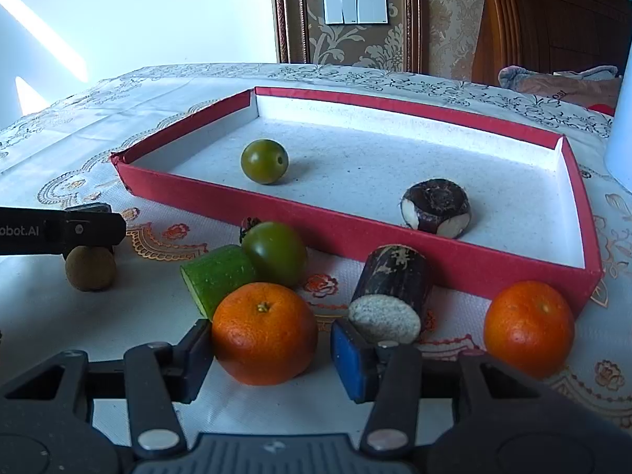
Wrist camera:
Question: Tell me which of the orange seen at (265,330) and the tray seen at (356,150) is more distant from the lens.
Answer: tray

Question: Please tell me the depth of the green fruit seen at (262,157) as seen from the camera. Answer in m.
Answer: 0.271

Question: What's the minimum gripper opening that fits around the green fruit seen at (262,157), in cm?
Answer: 3.3

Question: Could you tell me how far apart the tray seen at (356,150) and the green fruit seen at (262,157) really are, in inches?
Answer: 3.7

